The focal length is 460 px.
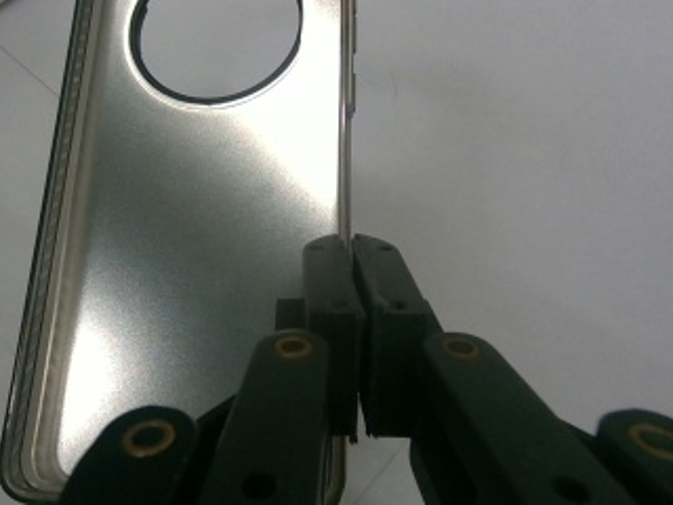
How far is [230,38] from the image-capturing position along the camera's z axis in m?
0.239

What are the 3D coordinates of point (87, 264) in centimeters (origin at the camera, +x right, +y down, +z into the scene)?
(-5.7, 0.3, 10.1)

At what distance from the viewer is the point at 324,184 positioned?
109mm

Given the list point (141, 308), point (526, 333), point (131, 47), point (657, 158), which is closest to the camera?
point (141, 308)

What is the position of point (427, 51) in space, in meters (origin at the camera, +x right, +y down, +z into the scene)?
(0.045, -0.099, 0.228)

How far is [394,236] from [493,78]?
0.095 meters

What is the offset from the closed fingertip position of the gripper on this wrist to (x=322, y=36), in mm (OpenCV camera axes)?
(-5, -64, 9)

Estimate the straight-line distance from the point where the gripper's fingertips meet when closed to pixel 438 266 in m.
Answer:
0.081

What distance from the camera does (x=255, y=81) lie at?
0.226 metres

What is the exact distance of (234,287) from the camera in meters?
0.101

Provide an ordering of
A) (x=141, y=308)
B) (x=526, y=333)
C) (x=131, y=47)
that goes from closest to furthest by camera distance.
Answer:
(x=141, y=308) → (x=131, y=47) → (x=526, y=333)

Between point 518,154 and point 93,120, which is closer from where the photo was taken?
point 93,120

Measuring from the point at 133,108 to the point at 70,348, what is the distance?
6.1cm

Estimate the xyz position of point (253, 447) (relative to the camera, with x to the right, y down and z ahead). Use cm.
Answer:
(-0.9, 2.2, 5.1)

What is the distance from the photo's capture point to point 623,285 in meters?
0.177

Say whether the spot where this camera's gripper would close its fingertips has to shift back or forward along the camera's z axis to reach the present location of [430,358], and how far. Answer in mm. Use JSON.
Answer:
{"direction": "back", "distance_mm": 42}

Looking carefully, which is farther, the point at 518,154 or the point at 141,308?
the point at 518,154

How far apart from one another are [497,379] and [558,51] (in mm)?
212

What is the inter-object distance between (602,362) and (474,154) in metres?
0.095

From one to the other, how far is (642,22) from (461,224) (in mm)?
142

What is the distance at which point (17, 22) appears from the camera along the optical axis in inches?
9.96

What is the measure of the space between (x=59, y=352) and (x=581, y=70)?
237mm

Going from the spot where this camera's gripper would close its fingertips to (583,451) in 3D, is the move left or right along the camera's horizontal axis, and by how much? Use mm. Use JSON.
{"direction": "right", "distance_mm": 27}

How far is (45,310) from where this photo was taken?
0.312ft

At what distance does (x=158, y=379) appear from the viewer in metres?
0.096

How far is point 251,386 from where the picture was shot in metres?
0.061
